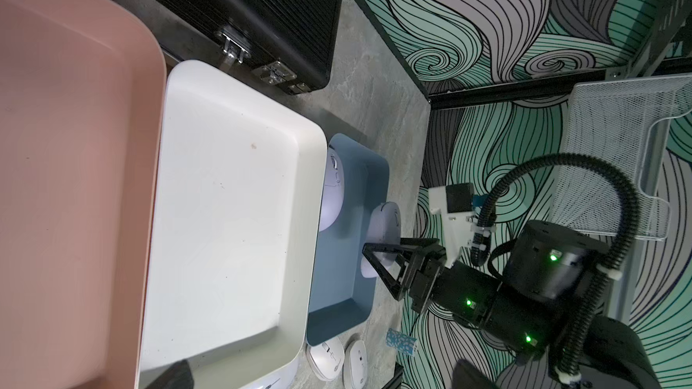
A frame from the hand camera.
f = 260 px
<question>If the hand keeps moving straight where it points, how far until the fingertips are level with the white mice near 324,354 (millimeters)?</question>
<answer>214 millimeters</answer>
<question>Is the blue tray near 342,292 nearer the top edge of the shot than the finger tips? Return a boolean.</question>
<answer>true</answer>
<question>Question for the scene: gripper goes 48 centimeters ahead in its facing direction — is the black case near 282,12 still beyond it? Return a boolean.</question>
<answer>false</answer>
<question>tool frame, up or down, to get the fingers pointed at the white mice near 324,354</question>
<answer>down</answer>
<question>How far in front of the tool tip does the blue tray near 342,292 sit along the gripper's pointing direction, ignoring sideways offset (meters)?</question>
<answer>0.30 meters</answer>
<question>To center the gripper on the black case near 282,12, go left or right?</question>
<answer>left</answer>
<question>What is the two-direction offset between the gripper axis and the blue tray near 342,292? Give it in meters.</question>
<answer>right by 0.04 meters / down by 0.23 meters</answer>
